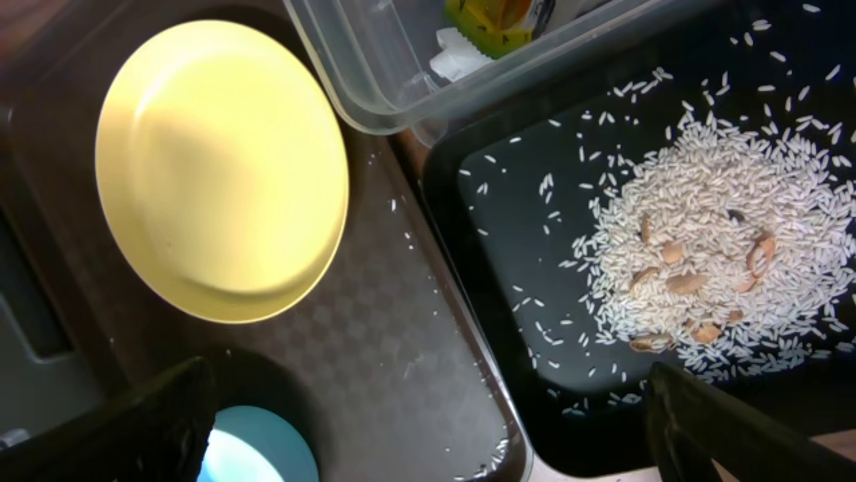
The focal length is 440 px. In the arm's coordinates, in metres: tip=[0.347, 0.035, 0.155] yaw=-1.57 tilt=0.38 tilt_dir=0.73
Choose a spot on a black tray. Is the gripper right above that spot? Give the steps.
Black tray: pixel (593, 446)
Going straight down, the gripper lands at: (497, 260)
Offset right in the image ≈ 0.058 m
Offset up in the image ≈ -0.104 m
Image right, in the arm's axes = (cos(yaw), sin(yaw)) = (cos(-1.57), sin(-1.57)) = (0.001, -1.000)
Image up, in the arm's axes = (-sin(yaw), cos(yaw)) = (1.000, 0.001)
Move = offset right · image right + offset up · image up = 0.058 · (0.001, -1.000) + (-0.104) · (1.000, 0.001) = (-0.104, -0.058) m
Target = tip + move = (0.347, 0.035) + (-0.104, -0.058) = (0.243, -0.023) m
Length of the move = √((-0.104)² + (-0.058)²) = 0.119 m
Lined up (within 0.02 m)? 0.119 ≥ 0.02, so no
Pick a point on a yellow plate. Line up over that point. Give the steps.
Yellow plate: pixel (221, 165)
Going straight down, the gripper lands at: (497, 260)
Offset right in the image ≈ -0.181 m
Offset up in the image ≈ 0.054 m
Image right, in the arm's axes = (cos(yaw), sin(yaw)) = (cos(-1.57), sin(-1.57)) = (0.001, -1.000)
Image up, in the arm's axes = (-sin(yaw), cos(yaw)) = (1.000, 0.001)
Move = offset right · image right + offset up · image up = -0.181 · (0.001, -1.000) + 0.054 · (1.000, 0.001) = (0.054, 0.181) m
Target = tip + move = (0.347, 0.035) + (0.054, 0.181) = (0.401, 0.216) m
Length of the move = √(0.054² + 0.181²) = 0.189 m
Lined up before the move (within 0.02 m)? 0.189 ≥ 0.02, so no
